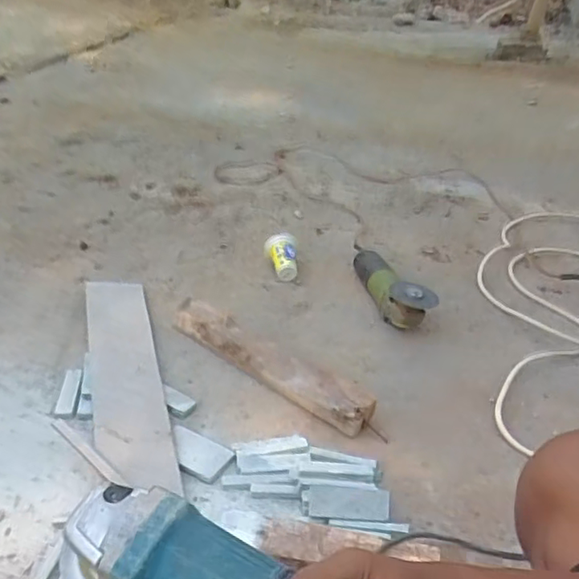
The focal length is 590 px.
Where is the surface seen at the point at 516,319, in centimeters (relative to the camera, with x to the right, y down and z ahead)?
(43.3, 5.8, 113.3)

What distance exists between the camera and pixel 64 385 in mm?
879

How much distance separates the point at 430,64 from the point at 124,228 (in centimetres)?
172.3

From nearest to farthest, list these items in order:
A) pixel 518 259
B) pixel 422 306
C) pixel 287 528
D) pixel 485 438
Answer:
pixel 287 528 → pixel 485 438 → pixel 422 306 → pixel 518 259

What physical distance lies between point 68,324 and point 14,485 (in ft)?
1.144

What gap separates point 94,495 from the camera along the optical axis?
0.382m

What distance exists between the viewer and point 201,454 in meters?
0.788

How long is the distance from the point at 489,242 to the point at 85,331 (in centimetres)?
91.8

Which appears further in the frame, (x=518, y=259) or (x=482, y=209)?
(x=482, y=209)

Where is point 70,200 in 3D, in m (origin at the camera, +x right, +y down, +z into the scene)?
(-0.538, -0.218, 1.449)

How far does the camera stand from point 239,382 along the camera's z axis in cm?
92.0

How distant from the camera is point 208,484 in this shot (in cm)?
75.0

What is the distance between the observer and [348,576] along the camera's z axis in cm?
31.4

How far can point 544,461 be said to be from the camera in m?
0.438

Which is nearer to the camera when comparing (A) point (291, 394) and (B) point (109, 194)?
(A) point (291, 394)

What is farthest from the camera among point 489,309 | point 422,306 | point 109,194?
point 109,194

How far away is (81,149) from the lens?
1781mm

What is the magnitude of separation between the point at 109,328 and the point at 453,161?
1.240 metres

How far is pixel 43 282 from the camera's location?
1.144 meters

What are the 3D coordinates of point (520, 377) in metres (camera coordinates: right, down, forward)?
(0.384, 0.146, 0.981)

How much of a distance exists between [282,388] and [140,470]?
0.251m

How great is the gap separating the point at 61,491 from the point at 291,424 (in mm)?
325

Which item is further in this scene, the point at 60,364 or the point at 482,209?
the point at 482,209
